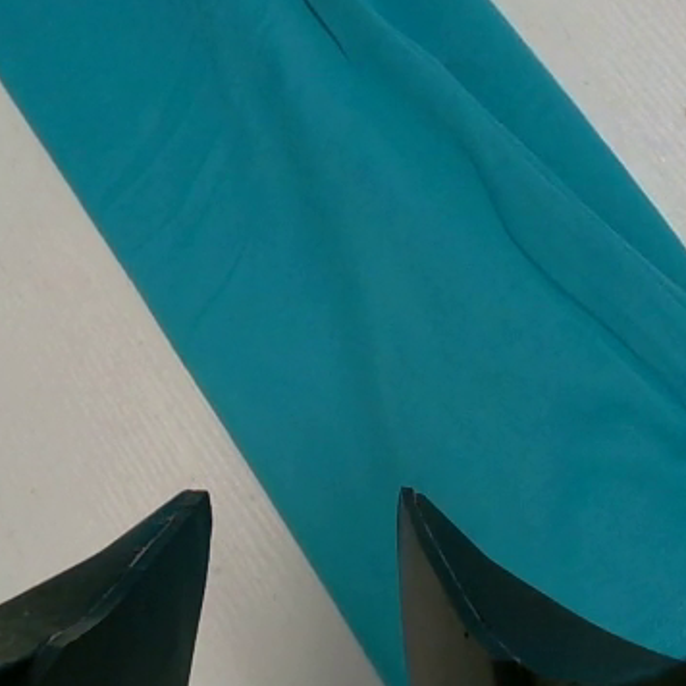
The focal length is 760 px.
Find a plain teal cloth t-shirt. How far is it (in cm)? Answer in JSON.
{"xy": [403, 270], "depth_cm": 28.0}
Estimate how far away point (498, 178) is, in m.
0.271
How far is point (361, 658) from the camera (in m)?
0.281
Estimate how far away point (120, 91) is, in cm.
31.1
